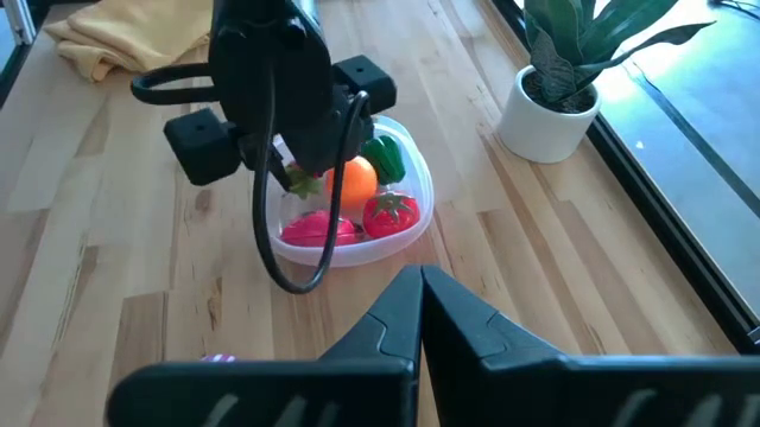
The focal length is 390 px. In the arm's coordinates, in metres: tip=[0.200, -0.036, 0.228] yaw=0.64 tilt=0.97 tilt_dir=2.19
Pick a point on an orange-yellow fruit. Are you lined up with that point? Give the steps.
Orange-yellow fruit: at (360, 177)
Spot straight below the gripper: (386, 413)
Gap right in the image ≈ -0.028 m
Gap up in the image ≈ 0.198 m
Image right, in the arm's axes = (cos(yaw), sin(yaw)) = (cos(0.64), sin(0.64)) = (0.802, 0.597)
Image up, in the arm's axes = (-sin(yaw), cos(yaw)) = (-0.597, 0.802)
Move = gap right · image right + gap up · image up = -0.028 · (0.802, 0.597) + 0.198 · (-0.597, 0.802) = (-0.141, 0.142) m
Goal = tip + move = (0.200, -0.036) + (-0.141, 0.142) = (0.059, 0.106) m
Length of the move = √((-0.141)² + 0.142²) = 0.200 m
Lined up (within 0.02 m)? 0.200 ≥ 0.02, so no
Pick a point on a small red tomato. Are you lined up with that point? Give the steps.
Small red tomato: at (392, 209)
Spot straight below the gripper: (386, 413)
Gap right in the image ≈ 0.004 m
Gap up in the image ≈ 0.173 m
Image right, in the arm's axes = (cos(yaw), sin(yaw)) = (cos(0.64), sin(0.64)) = (0.802, 0.597)
Image up, in the arm's axes = (-sin(yaw), cos(yaw)) = (-0.597, 0.802)
Move = gap right · image right + gap up · image up = 0.004 · (0.802, 0.597) + 0.173 · (-0.597, 0.802) = (-0.100, 0.141) m
Goal = tip + move = (0.200, -0.036) + (-0.100, 0.141) = (0.100, 0.105) m
Length of the move = √((-0.100)² + 0.141²) = 0.173 m
Lined up (within 0.02 m)? 0.173 ≥ 0.02, so no
